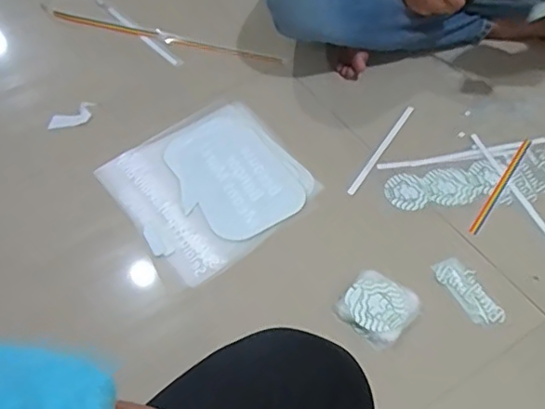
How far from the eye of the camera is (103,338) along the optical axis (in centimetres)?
72.9

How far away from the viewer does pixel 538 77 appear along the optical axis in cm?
99.6

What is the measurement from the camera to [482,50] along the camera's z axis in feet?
3.394

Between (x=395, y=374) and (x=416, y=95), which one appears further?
(x=416, y=95)

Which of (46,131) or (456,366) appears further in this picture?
(46,131)

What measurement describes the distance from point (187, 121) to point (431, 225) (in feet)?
1.366

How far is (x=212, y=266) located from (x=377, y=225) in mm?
237

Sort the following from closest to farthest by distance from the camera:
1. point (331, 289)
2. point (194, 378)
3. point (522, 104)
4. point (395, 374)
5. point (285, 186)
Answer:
point (194, 378)
point (395, 374)
point (331, 289)
point (285, 186)
point (522, 104)

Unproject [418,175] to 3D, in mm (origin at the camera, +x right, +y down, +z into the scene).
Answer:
(222, -44, 872)

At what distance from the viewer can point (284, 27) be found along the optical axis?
0.931 metres

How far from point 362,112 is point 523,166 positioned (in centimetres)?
26.4

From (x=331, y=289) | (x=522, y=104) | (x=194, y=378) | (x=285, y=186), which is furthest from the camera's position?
(x=522, y=104)

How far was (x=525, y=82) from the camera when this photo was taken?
0.991m

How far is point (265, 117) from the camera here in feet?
3.144

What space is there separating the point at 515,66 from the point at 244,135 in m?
0.498

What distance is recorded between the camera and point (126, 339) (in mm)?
727

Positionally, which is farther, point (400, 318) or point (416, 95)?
point (416, 95)

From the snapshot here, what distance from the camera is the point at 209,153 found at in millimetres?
896

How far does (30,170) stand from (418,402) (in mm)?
677

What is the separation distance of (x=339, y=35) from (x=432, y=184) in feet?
0.948

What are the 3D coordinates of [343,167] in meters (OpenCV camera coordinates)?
(0.110, -0.057, 0.887)

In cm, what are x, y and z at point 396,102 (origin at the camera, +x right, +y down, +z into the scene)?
(20.8, -17.0, 96.4)

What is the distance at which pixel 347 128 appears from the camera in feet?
3.074
